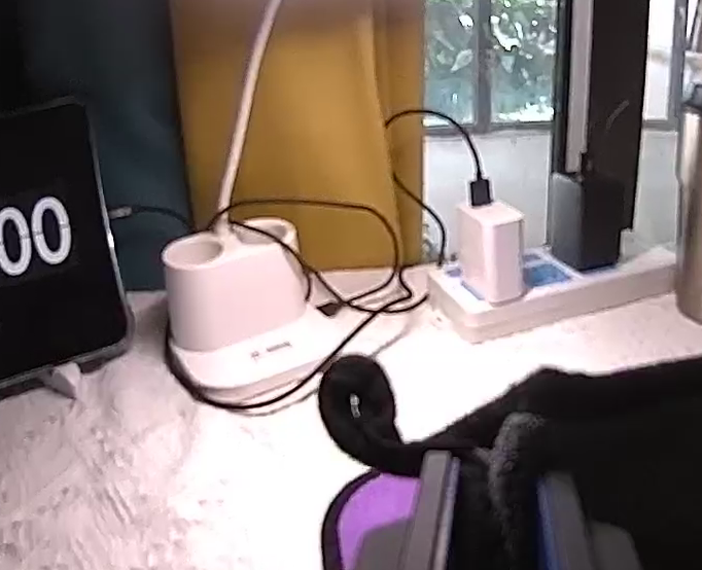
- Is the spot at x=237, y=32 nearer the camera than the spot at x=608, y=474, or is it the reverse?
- the spot at x=608, y=474
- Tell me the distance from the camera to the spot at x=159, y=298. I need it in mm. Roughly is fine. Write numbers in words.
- four hundred ninety-three millimetres
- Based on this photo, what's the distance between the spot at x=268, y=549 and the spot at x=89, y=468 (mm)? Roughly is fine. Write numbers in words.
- one hundred twenty-four millimetres
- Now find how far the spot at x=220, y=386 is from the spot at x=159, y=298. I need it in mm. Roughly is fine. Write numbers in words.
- one hundred fifty-three millimetres
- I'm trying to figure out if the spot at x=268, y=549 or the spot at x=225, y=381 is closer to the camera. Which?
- the spot at x=268, y=549
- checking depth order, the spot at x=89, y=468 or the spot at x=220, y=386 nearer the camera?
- the spot at x=89, y=468
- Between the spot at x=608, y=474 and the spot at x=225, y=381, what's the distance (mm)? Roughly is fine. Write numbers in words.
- two hundred eighty-one millimetres
